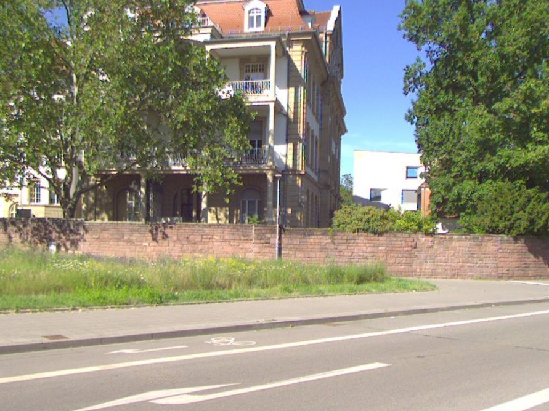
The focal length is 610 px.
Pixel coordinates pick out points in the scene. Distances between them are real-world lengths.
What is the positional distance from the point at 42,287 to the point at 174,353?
20.8ft

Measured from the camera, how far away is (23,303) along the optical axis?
11776 mm

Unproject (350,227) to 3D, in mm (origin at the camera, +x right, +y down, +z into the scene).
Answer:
(3661, 1106, 30493)

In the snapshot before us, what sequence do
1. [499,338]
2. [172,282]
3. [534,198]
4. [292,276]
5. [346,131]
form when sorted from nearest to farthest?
[499,338]
[172,282]
[292,276]
[534,198]
[346,131]

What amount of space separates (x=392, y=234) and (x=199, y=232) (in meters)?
9.53

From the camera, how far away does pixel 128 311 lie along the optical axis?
12.4m

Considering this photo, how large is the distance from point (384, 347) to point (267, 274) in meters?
9.76

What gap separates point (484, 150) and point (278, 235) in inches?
668

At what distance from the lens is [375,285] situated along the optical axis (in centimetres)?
2049

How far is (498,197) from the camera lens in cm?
3349

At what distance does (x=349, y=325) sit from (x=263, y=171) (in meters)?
30.8

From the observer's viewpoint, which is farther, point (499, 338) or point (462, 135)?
point (462, 135)

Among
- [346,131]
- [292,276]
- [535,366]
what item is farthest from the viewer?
[346,131]

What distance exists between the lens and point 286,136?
141ft

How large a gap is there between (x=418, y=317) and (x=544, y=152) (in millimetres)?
20273

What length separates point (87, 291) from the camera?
13.3 meters

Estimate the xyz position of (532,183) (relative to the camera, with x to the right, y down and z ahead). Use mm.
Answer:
(13933, -1080, 35005)

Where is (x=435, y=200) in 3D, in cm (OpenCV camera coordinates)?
(1473, -35, 5823)

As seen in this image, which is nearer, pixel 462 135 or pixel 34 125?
pixel 34 125

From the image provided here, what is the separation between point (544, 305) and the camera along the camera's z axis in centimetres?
1883

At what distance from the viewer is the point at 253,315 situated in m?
12.8

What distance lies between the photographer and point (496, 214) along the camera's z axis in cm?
3286

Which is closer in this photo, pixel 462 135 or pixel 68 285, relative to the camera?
pixel 68 285
